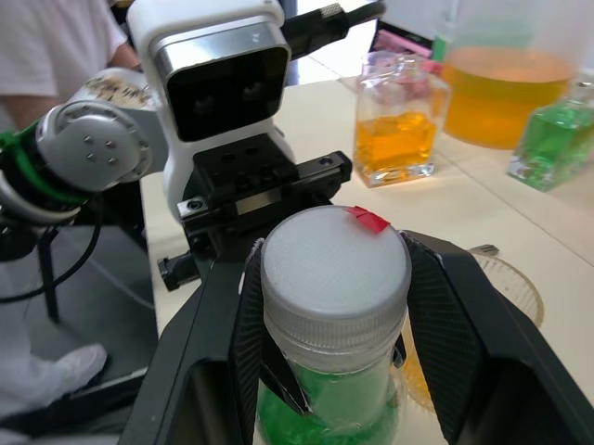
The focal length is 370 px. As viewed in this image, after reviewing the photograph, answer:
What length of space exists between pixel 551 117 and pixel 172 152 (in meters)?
0.436

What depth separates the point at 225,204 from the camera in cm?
13.3

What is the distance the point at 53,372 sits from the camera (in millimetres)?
886

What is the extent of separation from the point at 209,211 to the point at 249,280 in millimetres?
63

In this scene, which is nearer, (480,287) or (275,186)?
(480,287)

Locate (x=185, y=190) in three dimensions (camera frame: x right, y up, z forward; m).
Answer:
(-0.046, 0.012, 0.148)

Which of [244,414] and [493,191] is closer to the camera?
[244,414]

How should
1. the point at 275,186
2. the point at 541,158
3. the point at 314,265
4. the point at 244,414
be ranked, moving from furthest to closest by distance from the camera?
1. the point at 541,158
2. the point at 275,186
3. the point at 314,265
4. the point at 244,414

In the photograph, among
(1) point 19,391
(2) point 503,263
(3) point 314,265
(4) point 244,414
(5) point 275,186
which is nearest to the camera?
(4) point 244,414

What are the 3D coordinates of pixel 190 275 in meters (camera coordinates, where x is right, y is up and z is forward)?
(-0.050, -0.026, 0.169)

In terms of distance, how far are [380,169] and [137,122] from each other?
29.0 cm

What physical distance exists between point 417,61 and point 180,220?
0.359 meters

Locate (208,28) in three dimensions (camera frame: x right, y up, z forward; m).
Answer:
(-0.026, 0.056, 0.105)

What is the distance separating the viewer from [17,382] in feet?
2.544

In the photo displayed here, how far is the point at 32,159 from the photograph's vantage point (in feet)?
0.708

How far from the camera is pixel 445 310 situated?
70 millimetres

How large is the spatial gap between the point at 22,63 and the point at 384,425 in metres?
0.927

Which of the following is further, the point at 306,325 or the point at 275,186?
the point at 275,186

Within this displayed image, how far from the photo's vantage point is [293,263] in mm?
87

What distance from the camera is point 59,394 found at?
891mm

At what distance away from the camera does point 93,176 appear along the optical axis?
0.227 meters

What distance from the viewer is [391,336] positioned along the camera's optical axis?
8.8 cm

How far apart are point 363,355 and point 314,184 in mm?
78
